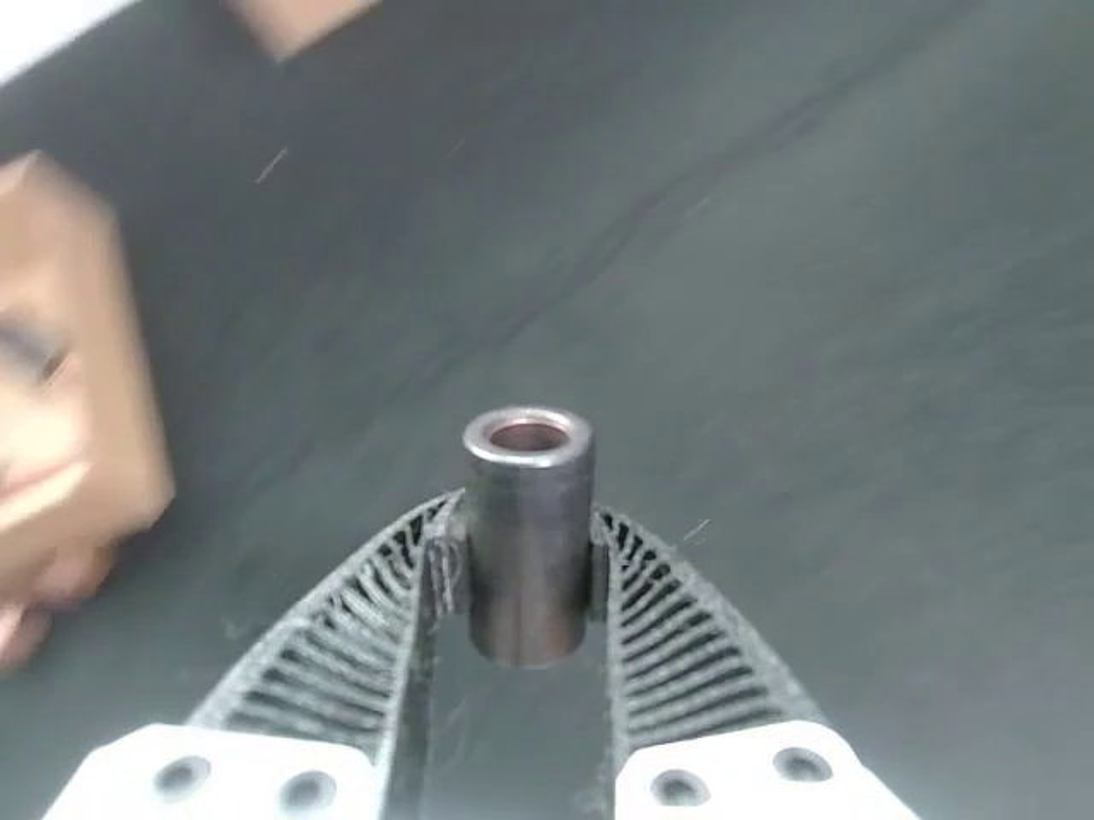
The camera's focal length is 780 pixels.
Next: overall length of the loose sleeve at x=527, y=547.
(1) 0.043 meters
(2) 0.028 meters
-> 1
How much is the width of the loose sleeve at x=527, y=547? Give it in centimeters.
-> 1.9 centimeters
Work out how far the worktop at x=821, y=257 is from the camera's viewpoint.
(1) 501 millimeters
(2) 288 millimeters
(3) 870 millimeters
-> 2
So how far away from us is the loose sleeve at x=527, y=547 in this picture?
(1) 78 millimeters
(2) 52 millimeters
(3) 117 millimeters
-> 3
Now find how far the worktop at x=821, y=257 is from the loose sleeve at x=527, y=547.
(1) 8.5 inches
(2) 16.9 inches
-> 1
